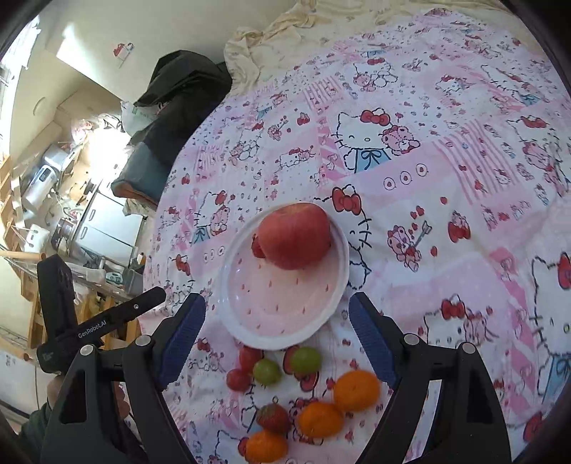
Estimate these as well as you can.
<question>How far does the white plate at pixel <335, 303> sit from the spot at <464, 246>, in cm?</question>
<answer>It comes to 14.5 cm.</answer>
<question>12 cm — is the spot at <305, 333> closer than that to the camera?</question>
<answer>no</answer>
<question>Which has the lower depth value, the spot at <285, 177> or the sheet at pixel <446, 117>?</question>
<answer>The sheet at pixel <446, 117>, by the look of it.</answer>
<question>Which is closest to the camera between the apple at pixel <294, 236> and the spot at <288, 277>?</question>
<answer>The closer one is the apple at pixel <294, 236>.</answer>
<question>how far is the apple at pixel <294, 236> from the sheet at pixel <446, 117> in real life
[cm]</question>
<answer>Around 26.6 cm, point to point.</answer>
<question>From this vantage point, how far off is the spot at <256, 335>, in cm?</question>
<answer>Roughly 25.4 cm.</answer>
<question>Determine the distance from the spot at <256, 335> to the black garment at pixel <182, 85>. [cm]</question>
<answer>116.5 cm or so.</answer>
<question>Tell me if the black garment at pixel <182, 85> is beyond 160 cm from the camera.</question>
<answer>no</answer>
